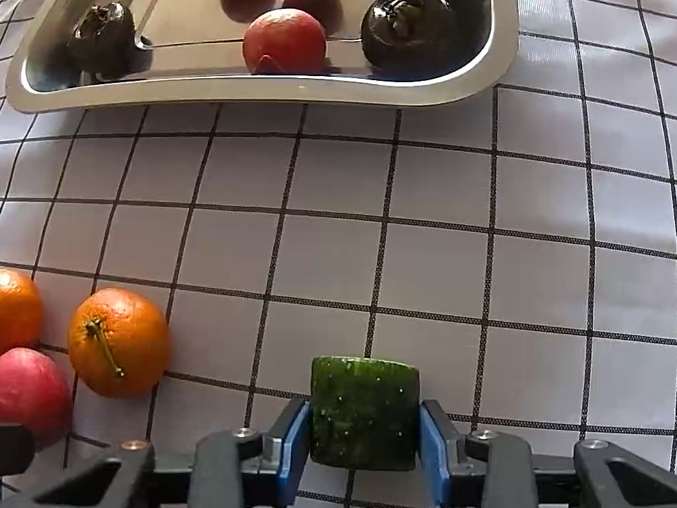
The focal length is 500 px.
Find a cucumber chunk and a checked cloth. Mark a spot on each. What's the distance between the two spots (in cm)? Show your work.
Cucumber chunk: pixel (365, 410), depth ≈ 13.2 cm
Checked cloth: pixel (588, 252), depth ≈ 18.3 cm
Offset in the image plane ≈ 9.9 cm
Depth offset = 18.3 - 13.2 = 5.1 cm
Straight-line distance = √(offset in the image plane² + depth offset²) = √(9.9² + 5.1²) = 11.1 cm
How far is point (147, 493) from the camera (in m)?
0.079
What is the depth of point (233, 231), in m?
0.199
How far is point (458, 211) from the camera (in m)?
0.192
